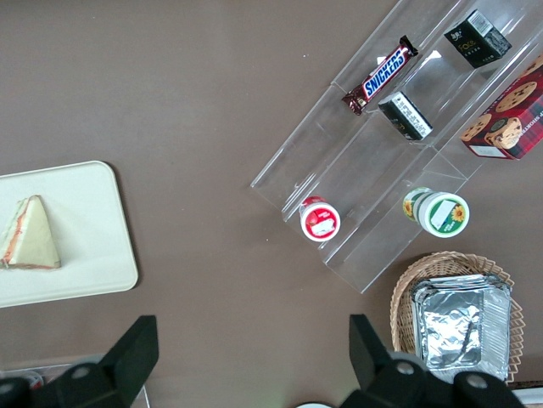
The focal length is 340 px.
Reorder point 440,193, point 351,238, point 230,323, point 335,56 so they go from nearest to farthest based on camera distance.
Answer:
point 440,193 < point 335,56 < point 351,238 < point 230,323

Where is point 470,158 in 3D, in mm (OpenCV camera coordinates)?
(322, -71, 562)

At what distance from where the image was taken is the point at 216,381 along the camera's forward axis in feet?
2.227

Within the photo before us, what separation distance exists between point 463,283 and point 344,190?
248mm

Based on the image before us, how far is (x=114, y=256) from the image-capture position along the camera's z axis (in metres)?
0.634

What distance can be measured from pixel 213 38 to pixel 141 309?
521 mm

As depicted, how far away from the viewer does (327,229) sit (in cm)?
41.8

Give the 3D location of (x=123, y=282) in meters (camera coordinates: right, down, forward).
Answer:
(-0.291, 0.154, 0.642)

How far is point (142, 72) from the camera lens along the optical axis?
57.3 cm

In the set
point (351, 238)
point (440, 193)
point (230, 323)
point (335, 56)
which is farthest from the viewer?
point (230, 323)

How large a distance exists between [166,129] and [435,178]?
1.527 feet

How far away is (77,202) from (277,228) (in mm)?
367

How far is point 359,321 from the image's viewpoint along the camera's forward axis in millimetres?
128

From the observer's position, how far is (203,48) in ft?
1.847

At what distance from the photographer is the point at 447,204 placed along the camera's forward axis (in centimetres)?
38.7

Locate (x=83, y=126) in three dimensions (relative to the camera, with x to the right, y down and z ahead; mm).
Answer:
(-337, -131, 591)

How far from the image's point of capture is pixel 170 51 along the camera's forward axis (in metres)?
0.565

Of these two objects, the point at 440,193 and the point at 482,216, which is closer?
the point at 440,193

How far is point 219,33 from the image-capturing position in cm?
55.8

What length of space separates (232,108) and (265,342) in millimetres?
449

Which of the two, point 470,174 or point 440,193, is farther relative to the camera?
point 470,174

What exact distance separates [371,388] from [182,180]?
55.7 centimetres
